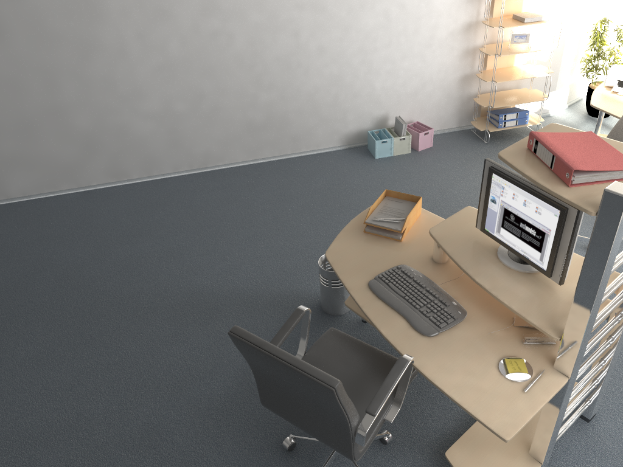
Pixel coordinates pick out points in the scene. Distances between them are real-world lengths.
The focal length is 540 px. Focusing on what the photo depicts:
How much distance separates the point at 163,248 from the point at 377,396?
8.79ft

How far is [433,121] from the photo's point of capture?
5.63 m

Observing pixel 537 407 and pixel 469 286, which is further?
pixel 469 286

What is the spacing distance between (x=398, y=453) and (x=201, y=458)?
3.27 feet

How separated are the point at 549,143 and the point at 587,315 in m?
0.65

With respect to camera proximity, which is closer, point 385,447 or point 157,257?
point 385,447

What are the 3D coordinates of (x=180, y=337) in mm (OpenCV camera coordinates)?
(-838, 670, 3467)

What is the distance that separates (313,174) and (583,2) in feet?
10.5

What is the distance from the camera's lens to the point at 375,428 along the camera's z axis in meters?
2.25

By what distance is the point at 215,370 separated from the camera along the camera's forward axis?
322 cm

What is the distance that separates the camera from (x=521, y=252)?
2.40 m

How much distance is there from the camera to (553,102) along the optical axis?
5.83 metres

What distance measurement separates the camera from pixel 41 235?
15.0 ft

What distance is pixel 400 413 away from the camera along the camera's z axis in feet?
9.50

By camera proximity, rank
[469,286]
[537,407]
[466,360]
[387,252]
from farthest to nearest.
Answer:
[387,252] → [469,286] → [466,360] → [537,407]

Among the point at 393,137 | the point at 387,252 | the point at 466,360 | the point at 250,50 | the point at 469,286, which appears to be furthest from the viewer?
the point at 393,137

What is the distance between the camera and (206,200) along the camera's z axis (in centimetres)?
487

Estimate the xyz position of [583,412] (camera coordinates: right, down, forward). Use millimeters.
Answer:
(1361, 897, 2702)

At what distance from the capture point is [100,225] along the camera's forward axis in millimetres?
4628

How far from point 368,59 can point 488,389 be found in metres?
3.76

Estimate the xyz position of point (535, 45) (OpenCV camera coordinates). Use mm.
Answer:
(2119, -1774, 5100)

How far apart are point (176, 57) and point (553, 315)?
381 centimetres

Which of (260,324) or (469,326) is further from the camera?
(260,324)
